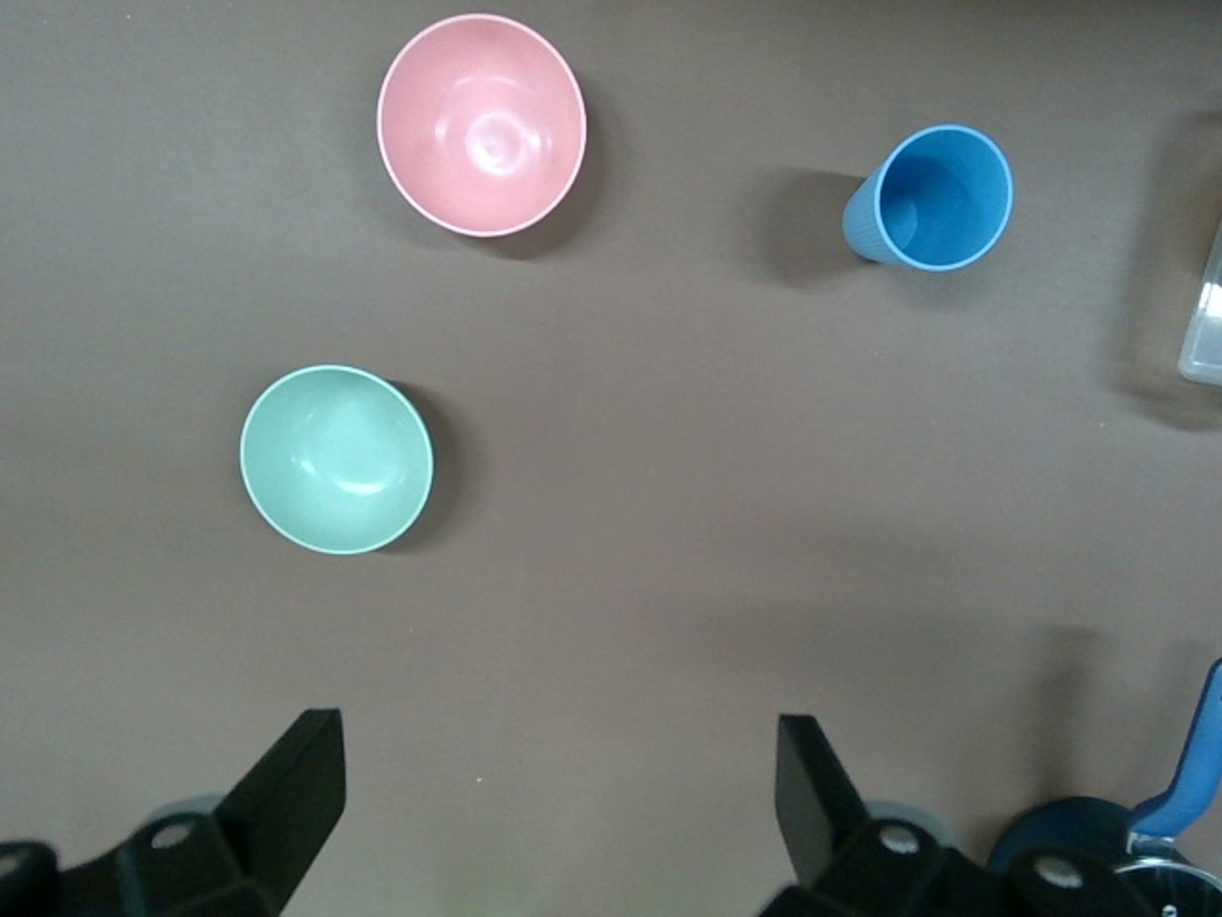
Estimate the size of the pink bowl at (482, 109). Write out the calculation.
Real size: about 13.7 cm
Edge pixels: (404, 48), (558, 202)
Size in the image = sqrt((558 - 404)^2 + (202 - 48)^2) = 218 px
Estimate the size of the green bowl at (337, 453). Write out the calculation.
Real size: about 13.1 cm
Edge pixels: (241, 459), (432, 459)
Size in the image = 432 - 241 = 191 px
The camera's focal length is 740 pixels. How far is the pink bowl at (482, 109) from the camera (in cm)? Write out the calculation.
Depth = focal length * real size / size in the image = 740 * 13.7 / 218 = 46.5 cm
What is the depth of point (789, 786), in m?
0.137
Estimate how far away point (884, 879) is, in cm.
9.5
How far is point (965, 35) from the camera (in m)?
0.515
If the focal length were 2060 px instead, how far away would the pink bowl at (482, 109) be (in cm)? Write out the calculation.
Depth = focal length * real size / size in the image = 2060 * 13.7 / 218 = 129.5 cm
